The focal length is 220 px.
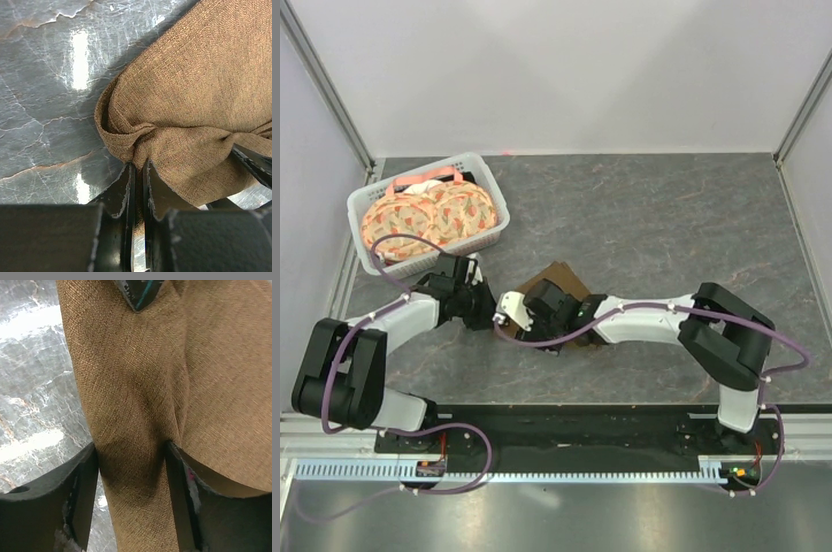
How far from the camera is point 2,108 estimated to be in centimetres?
10.1

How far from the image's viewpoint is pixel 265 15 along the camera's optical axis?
157 mm

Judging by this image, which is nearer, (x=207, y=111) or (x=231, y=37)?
(x=231, y=37)

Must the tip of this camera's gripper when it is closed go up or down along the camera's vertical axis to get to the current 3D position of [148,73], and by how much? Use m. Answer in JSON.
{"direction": "up", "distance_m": 0.056}

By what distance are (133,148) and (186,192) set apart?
0.07 metres

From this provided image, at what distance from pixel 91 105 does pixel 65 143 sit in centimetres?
2.6

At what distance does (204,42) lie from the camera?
0.14 meters

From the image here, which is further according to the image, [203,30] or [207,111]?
[207,111]

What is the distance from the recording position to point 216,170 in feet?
0.61

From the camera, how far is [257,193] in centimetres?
32.7

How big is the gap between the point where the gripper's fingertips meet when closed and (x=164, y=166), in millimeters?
20

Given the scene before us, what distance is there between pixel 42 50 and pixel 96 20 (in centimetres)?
2.9

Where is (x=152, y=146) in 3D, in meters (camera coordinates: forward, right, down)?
(0.142, 0.011, 0.007)

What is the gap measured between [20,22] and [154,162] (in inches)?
4.20

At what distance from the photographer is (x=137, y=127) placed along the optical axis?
13.6 centimetres

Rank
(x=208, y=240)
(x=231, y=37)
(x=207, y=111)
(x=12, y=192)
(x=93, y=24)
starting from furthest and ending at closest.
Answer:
(x=207, y=111), (x=231, y=37), (x=12, y=192), (x=93, y=24), (x=208, y=240)

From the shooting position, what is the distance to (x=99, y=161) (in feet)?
0.47

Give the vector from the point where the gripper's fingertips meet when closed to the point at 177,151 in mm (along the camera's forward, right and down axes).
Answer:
(10, 27, -8)

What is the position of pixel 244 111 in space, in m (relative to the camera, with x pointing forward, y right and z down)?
(0.196, 0.098, -0.022)

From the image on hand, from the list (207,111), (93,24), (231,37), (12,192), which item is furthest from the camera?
(207,111)

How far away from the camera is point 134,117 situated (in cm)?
13.7

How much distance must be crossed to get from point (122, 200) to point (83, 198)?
0.08 m

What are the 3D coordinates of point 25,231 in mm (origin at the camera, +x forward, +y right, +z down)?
(33, -16, 14)

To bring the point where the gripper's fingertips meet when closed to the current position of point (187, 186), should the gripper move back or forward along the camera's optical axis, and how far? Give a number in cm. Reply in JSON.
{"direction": "forward", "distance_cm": 2.6}

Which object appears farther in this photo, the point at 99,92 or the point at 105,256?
the point at 99,92

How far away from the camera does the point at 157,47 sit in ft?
0.41

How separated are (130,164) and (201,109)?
2.78 inches
